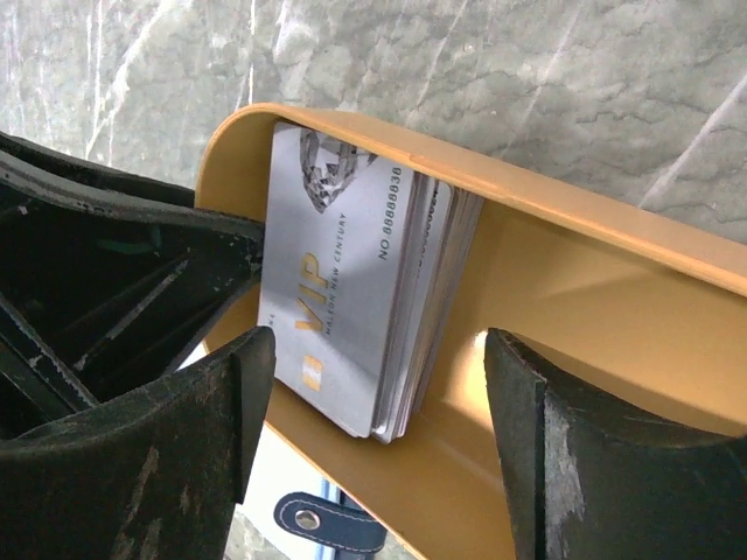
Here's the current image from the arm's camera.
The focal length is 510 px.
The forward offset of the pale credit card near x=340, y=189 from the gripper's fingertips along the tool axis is 3 cm.
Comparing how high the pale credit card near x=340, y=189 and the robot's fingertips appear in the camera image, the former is higher.
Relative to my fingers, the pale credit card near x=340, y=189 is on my left.
